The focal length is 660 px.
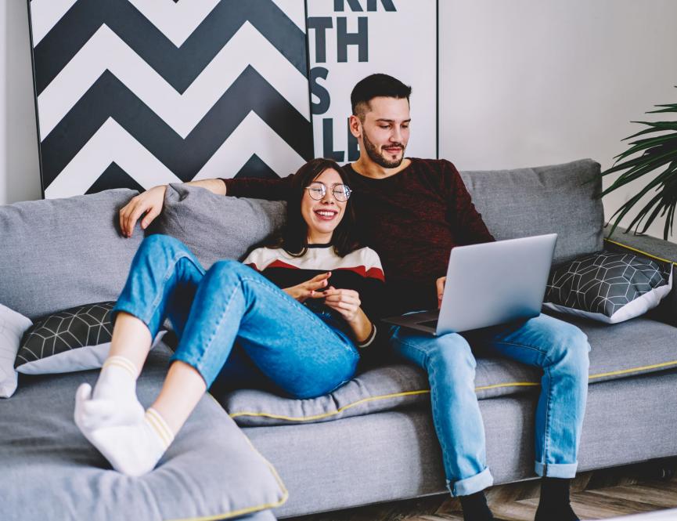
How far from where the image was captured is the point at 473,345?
1952 millimetres

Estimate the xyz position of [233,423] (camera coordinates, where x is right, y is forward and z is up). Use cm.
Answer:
(-24, 150, -37)

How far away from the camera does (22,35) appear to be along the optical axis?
2.38 m

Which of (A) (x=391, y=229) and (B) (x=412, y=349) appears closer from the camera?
(B) (x=412, y=349)

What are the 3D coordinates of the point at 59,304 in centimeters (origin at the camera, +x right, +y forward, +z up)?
(-82, 193, -13)

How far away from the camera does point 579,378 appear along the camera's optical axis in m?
1.74

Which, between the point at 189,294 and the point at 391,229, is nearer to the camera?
the point at 189,294

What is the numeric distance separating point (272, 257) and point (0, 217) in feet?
2.68

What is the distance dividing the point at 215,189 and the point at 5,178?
2.79 feet

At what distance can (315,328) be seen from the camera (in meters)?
1.60

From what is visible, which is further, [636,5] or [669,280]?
[636,5]

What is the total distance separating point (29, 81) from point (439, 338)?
5.79ft

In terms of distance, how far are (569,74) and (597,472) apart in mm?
1750

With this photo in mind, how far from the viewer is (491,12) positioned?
9.25 feet

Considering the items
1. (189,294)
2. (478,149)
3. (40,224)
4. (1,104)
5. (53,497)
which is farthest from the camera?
(478,149)

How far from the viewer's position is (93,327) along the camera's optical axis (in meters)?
1.76

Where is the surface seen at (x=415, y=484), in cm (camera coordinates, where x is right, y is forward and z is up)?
(20, 173, -59)

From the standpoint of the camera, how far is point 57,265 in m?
1.95

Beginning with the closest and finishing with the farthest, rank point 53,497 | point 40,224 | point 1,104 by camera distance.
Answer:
point 53,497, point 40,224, point 1,104

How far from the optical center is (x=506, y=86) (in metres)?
2.90

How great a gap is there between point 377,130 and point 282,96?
0.53 meters

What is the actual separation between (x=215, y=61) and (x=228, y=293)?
1.37 metres

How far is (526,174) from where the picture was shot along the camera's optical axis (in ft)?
8.25
